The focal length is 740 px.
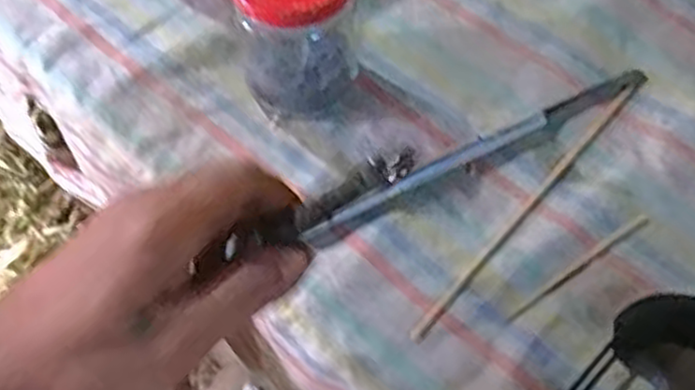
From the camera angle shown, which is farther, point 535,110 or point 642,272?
point 535,110

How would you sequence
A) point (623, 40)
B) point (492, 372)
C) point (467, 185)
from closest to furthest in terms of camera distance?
1. point (492, 372)
2. point (467, 185)
3. point (623, 40)

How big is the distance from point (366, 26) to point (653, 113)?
0.593 feet

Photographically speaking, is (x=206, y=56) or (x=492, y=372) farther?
(x=206, y=56)

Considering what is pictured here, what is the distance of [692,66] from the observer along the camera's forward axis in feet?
1.458

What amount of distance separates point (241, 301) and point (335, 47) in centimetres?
19.9

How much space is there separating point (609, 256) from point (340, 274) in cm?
14.3

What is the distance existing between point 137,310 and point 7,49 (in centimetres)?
30.1

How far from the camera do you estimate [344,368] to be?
0.367 metres

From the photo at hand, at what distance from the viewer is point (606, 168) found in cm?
41.8

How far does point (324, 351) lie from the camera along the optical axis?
37.1cm

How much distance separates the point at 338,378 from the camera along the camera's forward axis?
1.214 ft

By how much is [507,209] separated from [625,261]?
2.62 inches

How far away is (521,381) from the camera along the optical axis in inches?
14.15

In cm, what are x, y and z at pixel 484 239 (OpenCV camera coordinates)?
(7.3, 2.4, 40.0)

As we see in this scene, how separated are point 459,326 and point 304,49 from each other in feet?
0.586

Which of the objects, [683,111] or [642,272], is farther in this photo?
[683,111]

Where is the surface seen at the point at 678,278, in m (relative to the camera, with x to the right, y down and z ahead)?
(0.172, 0.043, 0.385)

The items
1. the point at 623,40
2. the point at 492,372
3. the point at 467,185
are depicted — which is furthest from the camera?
the point at 623,40

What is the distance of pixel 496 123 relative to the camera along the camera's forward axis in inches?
17.17

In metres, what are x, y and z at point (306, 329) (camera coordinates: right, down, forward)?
(-0.021, 0.068, 0.376)

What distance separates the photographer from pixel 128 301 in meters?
0.261

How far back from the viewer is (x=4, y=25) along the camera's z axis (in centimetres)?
48.5
